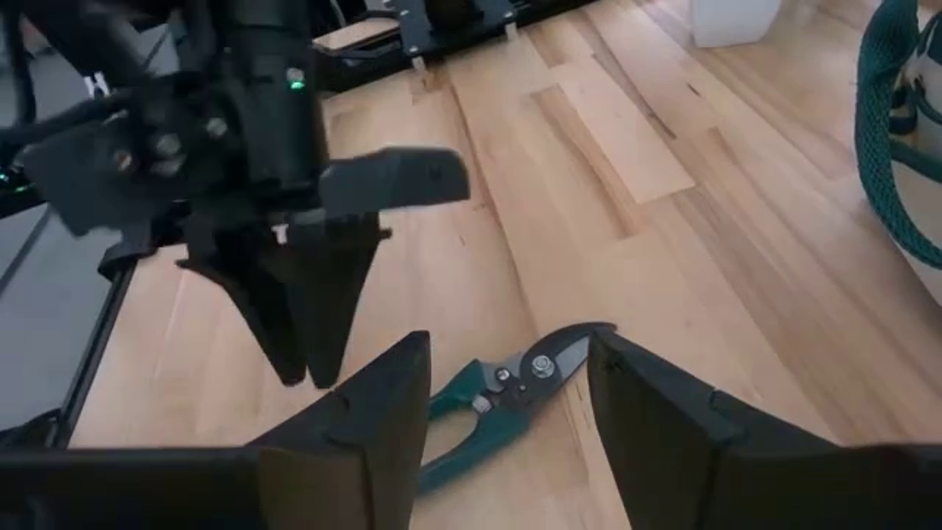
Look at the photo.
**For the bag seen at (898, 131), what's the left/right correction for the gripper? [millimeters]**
Roughly 160mm right for the bag seen at (898, 131).

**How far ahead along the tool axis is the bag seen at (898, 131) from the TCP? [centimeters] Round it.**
10cm from the fingertips.

